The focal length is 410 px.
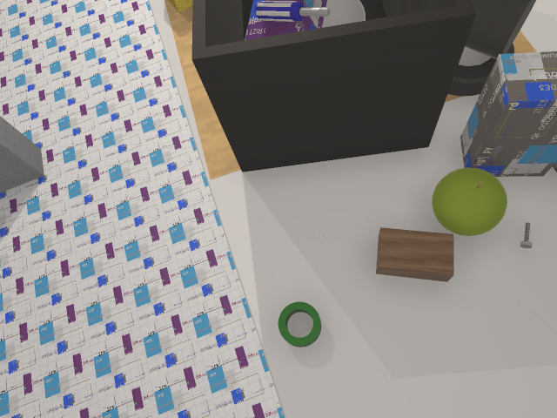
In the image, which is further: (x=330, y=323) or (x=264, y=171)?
(x=264, y=171)

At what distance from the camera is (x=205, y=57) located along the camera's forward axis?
1.276ft

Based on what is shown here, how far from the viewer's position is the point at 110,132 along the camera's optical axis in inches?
66.57

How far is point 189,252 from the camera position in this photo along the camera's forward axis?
1.430 metres

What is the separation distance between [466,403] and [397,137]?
31.8 centimetres

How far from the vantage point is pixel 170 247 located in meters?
1.447

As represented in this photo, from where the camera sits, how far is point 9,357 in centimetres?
136.6

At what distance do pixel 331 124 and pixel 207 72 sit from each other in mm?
166

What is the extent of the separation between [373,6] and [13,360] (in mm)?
1486

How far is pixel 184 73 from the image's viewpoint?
0.680 metres

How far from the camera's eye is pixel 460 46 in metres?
0.400

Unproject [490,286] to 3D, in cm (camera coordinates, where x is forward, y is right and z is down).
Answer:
(48.2, 24.7, 9.0)

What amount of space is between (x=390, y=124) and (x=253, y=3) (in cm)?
23.4

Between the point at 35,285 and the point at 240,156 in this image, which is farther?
the point at 35,285

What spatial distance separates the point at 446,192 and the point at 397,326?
163 millimetres

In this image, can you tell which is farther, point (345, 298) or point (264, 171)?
point (264, 171)

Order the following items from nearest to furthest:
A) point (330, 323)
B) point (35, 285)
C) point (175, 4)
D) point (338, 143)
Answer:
1. point (330, 323)
2. point (338, 143)
3. point (175, 4)
4. point (35, 285)

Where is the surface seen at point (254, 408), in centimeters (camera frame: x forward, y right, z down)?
(120.3, -7.0, 58.1)

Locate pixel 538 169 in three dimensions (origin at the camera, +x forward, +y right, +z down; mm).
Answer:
(511, 321, -49)

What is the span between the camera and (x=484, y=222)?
0.456 meters

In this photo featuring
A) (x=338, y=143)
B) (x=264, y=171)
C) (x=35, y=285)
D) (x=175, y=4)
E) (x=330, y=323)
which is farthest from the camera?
(x=35, y=285)

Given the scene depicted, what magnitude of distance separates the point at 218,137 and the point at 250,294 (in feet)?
0.801

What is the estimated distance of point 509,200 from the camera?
520 millimetres
